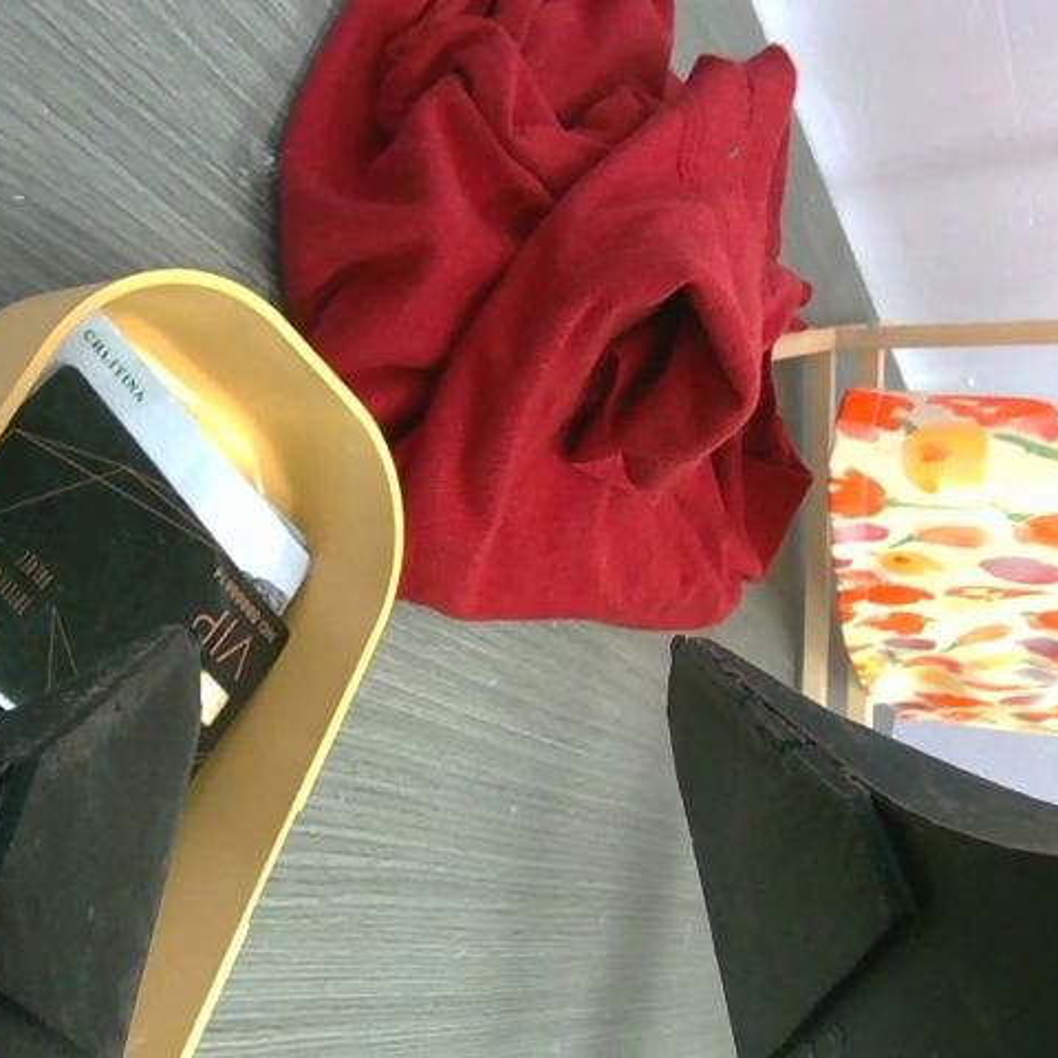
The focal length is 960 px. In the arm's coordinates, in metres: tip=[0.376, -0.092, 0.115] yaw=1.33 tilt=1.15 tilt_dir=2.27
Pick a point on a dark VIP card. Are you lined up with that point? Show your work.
Dark VIP card: at (73, 560)
Where the gripper would land if it went straight down: (136, 611)
Offset right in the image ≈ -0.013 m
Offset up in the image ≈ 0.011 m
Image right, in the arm's axes = (cos(yaw), sin(yaw)) = (cos(1.33), sin(1.33)) = (0.238, 0.971)
Image up, in the arm's axes = (-sin(yaw), cos(yaw)) = (-0.971, 0.238)
Move = offset right × image right + offset up × image up = -0.013 × (0.238, 0.971) + 0.011 × (-0.971, 0.238) = (-0.014, -0.010) m
New position = tip + move = (0.376, -0.092) + (-0.014, -0.010) = (0.362, -0.102) m
Length of the move = √((-0.014)² + (-0.010)²) = 0.017 m
Lined up (within 0.02 m)? 0.017 < 0.02, so yes
